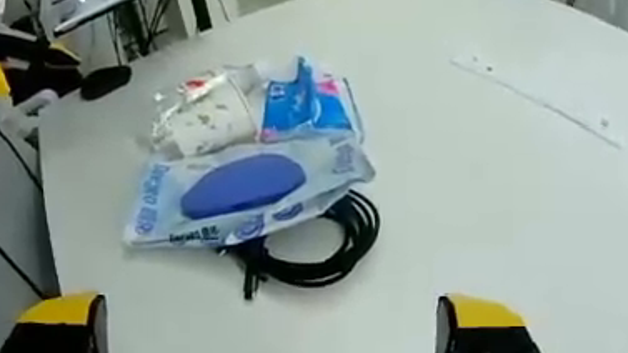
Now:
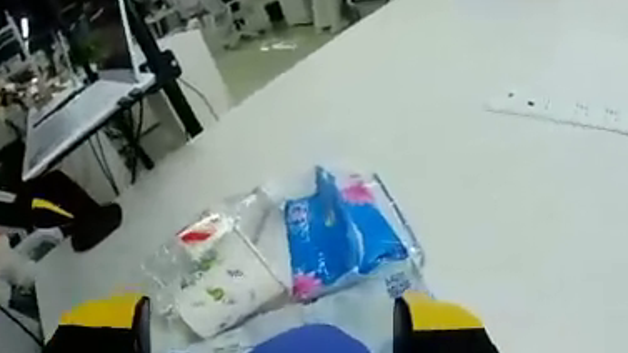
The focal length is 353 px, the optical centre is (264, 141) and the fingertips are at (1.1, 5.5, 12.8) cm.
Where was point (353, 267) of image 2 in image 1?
[309, 120]
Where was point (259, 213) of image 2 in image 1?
[247, 84]
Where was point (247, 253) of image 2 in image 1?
[234, 97]
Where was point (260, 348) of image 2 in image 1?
[223, 167]
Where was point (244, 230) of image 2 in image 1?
[236, 83]
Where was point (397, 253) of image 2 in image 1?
[344, 127]
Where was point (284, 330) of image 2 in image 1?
[245, 156]
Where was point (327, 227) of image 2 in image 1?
[297, 100]
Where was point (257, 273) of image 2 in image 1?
[238, 111]
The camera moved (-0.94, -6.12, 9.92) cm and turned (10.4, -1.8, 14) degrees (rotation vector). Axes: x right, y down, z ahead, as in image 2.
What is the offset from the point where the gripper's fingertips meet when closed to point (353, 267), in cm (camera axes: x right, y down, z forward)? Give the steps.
Same point in image 1: (309, 120)
Lens distortion: too large to triangulate
Estimated depth ≈ 24.6 cm
Right of the camera ≈ 6.7 cm
Down from the camera ≈ 9.4 cm
Offset = (right, down, depth) - fingertips = (6.7, 9.4, 24.6) - (1.1, 5.5, 12.8) = (5.6, 3.9, 11.8) cm
Between the fingers? no
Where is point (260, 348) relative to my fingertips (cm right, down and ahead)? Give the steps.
Same point in image 1: (223, 167)
Lens distortion: too large to triangulate
Estimated depth ≈ 22.5 cm
Right of the camera ≈ -0.3 cm
Down from the camera ≈ 15.2 cm
Offset = (right, down, depth) - fingertips = (-0.3, 15.2, 22.5) - (1.1, 5.5, 12.8) = (-1.4, 9.7, 9.7) cm
Between the fingers? no
